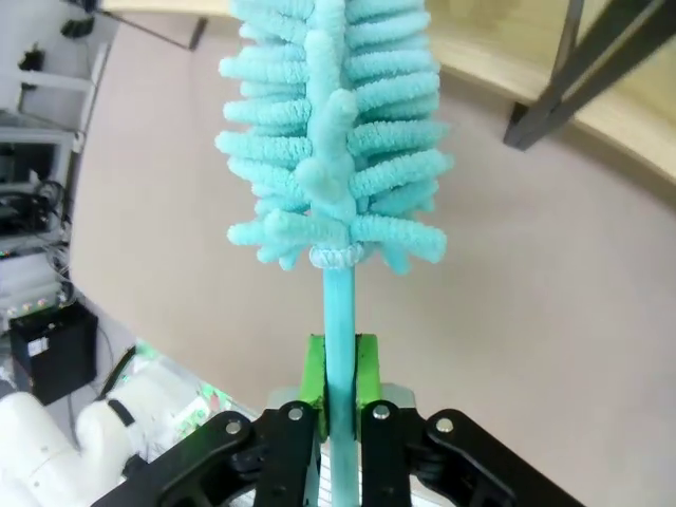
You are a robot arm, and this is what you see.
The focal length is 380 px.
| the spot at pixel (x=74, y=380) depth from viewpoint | 174.6 cm |
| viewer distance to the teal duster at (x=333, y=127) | 9.1 cm |
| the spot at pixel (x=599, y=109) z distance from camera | 17.7 cm |
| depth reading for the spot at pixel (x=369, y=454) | 8.5 cm |
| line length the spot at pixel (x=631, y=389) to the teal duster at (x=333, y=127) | 46.3 cm |
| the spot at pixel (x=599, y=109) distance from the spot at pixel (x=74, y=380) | 242.1 cm |
